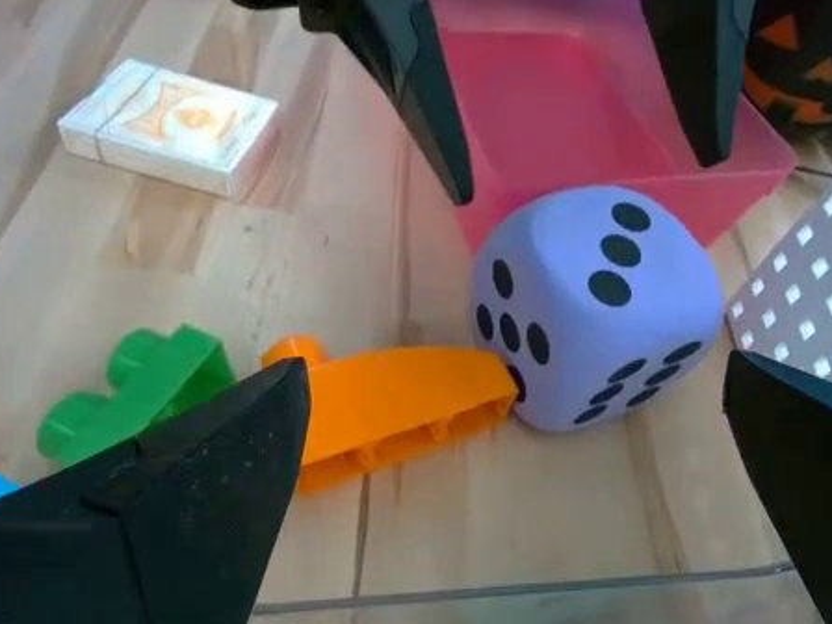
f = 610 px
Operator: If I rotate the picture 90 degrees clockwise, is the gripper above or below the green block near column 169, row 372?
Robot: Below
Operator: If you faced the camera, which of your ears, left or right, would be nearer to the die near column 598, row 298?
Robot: Left
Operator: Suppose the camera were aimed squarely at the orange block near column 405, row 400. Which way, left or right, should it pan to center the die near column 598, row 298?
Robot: Right
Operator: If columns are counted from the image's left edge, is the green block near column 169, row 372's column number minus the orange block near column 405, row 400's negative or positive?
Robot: Negative
